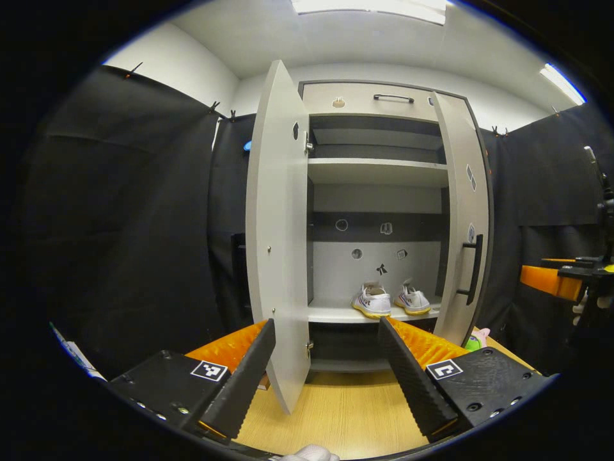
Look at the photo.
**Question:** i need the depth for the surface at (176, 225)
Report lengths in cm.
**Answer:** Depth: 78.8 centimeters.

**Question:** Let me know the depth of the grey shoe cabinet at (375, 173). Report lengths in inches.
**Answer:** It's 20.0 inches away.

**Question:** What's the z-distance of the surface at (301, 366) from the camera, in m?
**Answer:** The camera is 0.385 meters from the surface at (301, 366).

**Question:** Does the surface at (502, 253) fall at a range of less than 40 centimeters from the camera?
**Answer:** No.

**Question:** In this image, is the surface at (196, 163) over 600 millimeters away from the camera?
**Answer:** Yes.

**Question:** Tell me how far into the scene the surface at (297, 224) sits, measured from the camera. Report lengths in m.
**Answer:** The camera is 0.387 meters from the surface at (297, 224).

